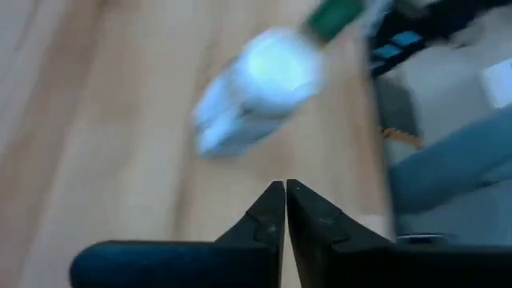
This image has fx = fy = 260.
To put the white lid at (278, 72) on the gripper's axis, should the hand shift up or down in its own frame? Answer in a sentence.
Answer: The gripper should go up.
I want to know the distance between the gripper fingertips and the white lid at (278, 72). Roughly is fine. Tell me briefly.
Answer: Close to 8 cm.
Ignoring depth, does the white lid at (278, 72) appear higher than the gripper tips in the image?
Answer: Yes.
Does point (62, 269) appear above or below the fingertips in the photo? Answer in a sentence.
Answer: In the photo, point (62, 269) is below the fingertips.
